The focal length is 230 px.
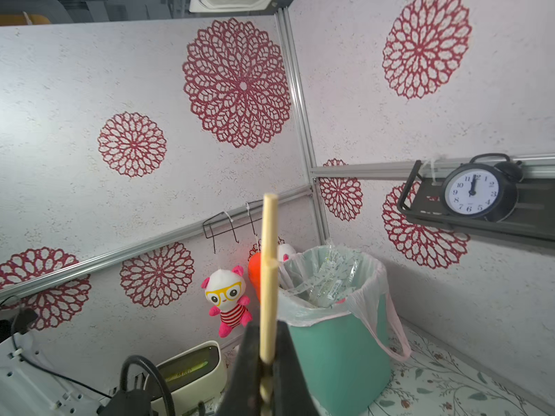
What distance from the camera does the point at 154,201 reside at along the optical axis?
67.6cm

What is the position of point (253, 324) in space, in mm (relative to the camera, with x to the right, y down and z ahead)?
(-10, 43, 91)

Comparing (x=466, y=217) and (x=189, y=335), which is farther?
(x=189, y=335)

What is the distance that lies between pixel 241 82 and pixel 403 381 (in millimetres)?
872

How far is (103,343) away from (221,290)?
0.370 m

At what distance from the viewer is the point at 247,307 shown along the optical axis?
0.771 m

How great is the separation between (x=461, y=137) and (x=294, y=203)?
52.1 centimetres

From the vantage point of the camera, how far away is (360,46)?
1.929ft

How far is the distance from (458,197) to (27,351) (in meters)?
0.700

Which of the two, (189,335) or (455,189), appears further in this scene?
(189,335)

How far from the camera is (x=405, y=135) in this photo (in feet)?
1.814

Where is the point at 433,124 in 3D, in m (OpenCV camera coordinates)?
(0.322, -0.162, 0.495)

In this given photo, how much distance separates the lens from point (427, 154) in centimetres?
52.2

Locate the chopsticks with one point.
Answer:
(268,274)

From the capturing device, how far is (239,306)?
0.727 m

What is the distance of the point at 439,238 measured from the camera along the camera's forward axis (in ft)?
1.843

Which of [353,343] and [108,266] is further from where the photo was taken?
[108,266]

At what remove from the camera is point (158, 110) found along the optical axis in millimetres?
655
